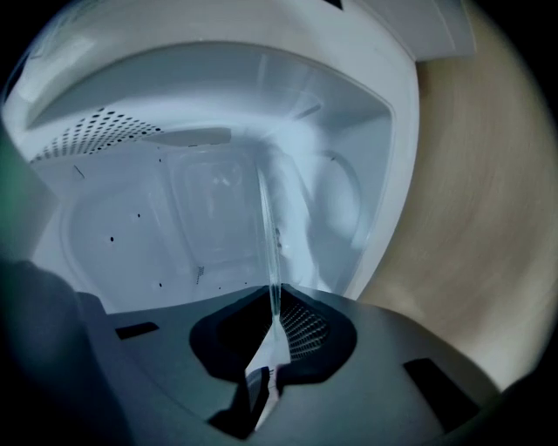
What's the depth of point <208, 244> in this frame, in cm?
29.6 cm.
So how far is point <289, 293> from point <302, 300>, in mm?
13 mm.
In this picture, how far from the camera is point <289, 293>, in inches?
3.4 in.
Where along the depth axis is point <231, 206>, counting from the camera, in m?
0.277 m.
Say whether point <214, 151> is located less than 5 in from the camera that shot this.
No.
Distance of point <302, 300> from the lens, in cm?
7.7 cm.
